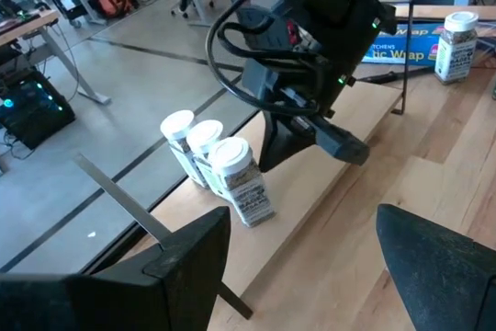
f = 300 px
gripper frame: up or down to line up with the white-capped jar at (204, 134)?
down
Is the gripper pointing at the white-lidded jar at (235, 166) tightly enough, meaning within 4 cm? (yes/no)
No.
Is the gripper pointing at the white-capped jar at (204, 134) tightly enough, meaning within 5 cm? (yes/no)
No.
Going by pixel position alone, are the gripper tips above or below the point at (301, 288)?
Above.
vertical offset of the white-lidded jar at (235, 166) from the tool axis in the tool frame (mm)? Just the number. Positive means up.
-44
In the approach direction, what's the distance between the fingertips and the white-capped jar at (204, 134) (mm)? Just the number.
233
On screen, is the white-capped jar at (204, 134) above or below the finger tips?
Above.
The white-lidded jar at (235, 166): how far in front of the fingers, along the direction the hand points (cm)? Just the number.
18
